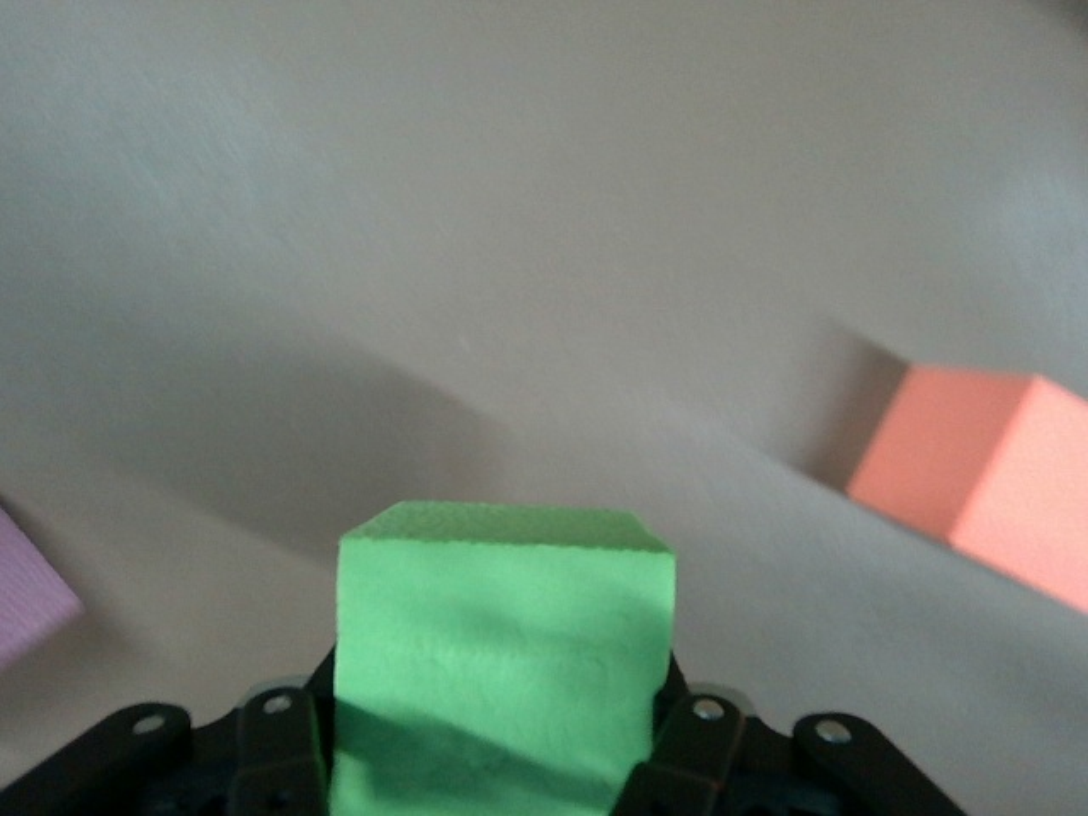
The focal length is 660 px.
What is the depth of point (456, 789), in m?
0.117
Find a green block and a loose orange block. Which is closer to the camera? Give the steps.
Green block: pixel (500, 655), depth ≈ 11.8 cm
Loose orange block: pixel (980, 483), depth ≈ 20.5 cm
Comparison: 11.8 < 20.5
Closer to the camera: green block
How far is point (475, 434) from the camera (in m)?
0.252
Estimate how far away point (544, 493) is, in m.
0.257
